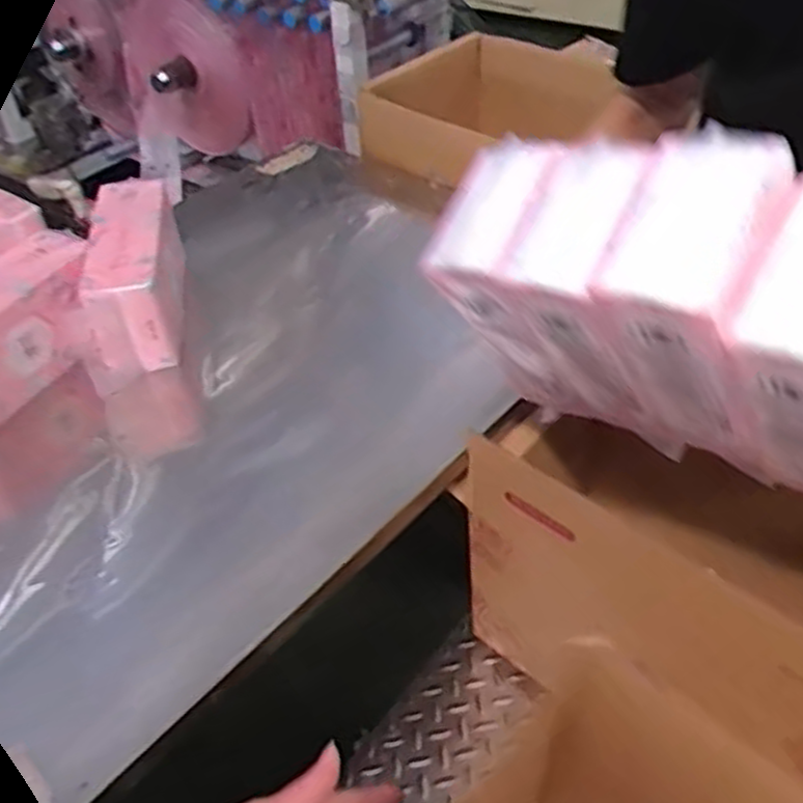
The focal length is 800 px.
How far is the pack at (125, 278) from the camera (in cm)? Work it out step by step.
Edge pixels: (131, 179), (131, 376)
Actual size: about 23.1 cm
Size in pixels = 376 - 179 = 197 px
Distance = focal length * actual size / size in pixels = 800 * 23.1 / 197 = 93.8 cm
